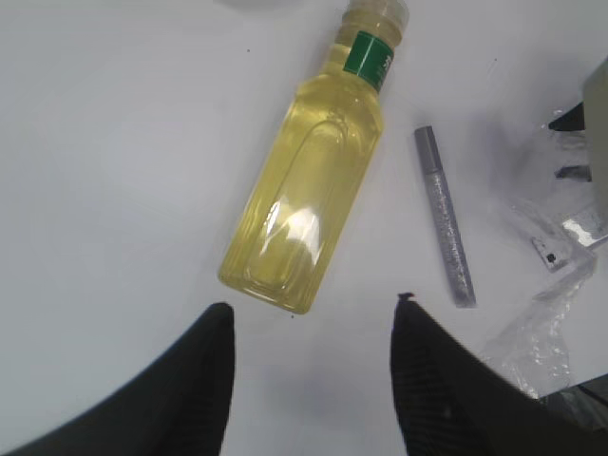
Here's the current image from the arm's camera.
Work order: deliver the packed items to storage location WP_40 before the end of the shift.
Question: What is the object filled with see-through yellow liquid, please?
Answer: A bottle

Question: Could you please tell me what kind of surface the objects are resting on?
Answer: A plain, pale, smooth surface

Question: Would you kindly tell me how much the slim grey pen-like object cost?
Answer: I'm sorry, but the photo can't tell me its price.

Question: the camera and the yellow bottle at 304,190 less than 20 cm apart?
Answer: No.

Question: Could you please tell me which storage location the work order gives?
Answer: WP_40

